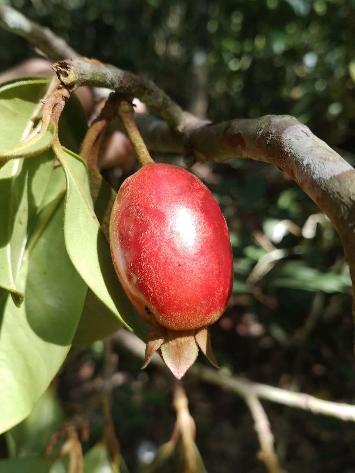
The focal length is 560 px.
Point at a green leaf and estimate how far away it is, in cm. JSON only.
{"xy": [93, 245], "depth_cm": 11.9}
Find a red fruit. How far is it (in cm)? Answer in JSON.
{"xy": [171, 248], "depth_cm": 11.3}
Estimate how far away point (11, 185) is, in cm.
12.3
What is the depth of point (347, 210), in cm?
9.6
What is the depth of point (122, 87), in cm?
12.6
